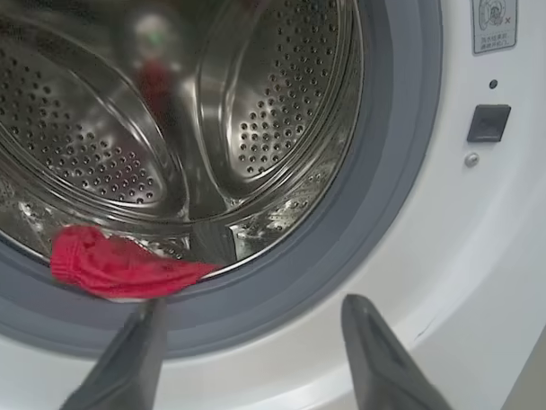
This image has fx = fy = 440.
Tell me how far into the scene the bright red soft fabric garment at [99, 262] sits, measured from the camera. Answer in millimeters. 324 millimeters or so.
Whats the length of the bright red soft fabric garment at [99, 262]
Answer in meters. 0.099 meters.
